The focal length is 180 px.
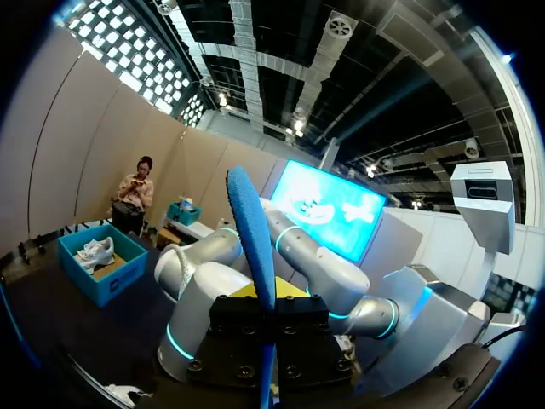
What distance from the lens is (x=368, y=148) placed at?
5.651 metres

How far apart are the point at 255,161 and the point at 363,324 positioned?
88.63 inches

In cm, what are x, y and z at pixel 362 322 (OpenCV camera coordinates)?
(21.6, 26.9, 32.4)

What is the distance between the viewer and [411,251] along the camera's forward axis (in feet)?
6.224

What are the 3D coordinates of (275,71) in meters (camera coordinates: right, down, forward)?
(0.128, -4.029, 4.160)

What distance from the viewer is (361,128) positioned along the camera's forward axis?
16.250 feet

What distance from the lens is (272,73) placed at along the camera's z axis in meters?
4.342

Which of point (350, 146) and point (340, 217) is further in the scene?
point (350, 146)

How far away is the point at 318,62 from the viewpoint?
2.915 metres

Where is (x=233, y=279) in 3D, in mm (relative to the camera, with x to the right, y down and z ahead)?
(-42, 80, 188)

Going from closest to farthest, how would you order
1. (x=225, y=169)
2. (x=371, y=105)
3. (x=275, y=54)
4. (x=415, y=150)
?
1. (x=225, y=169)
2. (x=275, y=54)
3. (x=371, y=105)
4. (x=415, y=150)

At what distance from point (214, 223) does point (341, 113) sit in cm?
511.5

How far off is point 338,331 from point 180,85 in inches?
294.52

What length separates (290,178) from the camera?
5.825 ft

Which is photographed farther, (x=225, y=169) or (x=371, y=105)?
(x=371, y=105)

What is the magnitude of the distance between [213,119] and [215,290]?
8.716m

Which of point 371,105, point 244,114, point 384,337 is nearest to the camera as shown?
point 384,337

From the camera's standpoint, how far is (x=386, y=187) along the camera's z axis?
6746 mm

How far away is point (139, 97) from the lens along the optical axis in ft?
4.929

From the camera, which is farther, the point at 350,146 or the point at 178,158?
the point at 350,146

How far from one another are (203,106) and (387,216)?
8.120 meters

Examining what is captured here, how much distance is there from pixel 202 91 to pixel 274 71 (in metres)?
3.761

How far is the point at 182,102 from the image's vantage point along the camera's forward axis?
17.891ft
